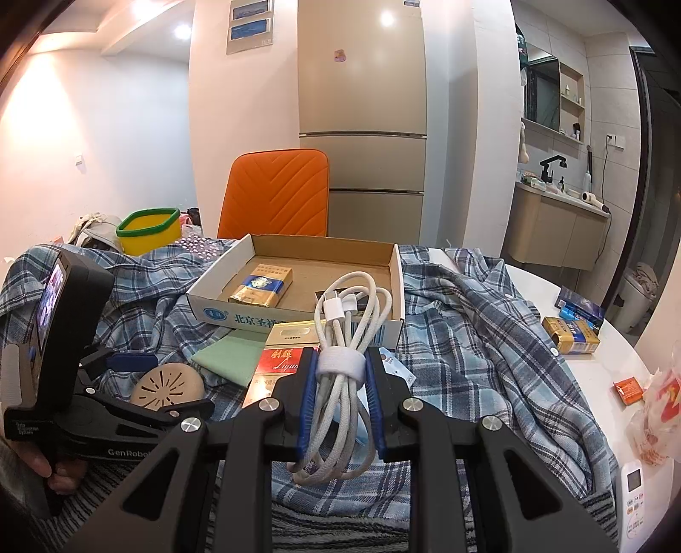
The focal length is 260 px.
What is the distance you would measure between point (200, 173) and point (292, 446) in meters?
1.927

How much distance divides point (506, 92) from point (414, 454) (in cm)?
136.6

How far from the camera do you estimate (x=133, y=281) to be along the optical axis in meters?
0.275

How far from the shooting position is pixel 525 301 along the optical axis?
27.8 cm

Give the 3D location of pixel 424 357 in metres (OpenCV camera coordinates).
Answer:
(0.082, 0.069, 0.239)

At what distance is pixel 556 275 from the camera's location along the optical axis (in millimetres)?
1582

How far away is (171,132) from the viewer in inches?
89.66

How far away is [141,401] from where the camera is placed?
0.164m

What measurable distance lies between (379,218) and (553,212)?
948 millimetres

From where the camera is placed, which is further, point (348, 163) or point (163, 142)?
point (163, 142)

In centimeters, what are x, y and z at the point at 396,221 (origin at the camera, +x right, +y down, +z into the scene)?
(24.3, -28.2, 108.4)

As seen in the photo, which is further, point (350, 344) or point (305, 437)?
point (350, 344)

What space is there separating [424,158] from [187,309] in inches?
39.23

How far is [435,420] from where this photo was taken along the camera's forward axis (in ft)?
0.218

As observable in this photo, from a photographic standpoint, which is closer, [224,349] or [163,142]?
[224,349]

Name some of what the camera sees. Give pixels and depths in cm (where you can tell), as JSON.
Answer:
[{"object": "coiled white cable", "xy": [345, 340]}, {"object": "plastic bag", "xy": [656, 409]}, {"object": "orange chair", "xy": [277, 192], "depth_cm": 67.2}]

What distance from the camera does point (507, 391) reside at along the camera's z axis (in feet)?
0.619

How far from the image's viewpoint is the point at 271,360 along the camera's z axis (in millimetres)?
200
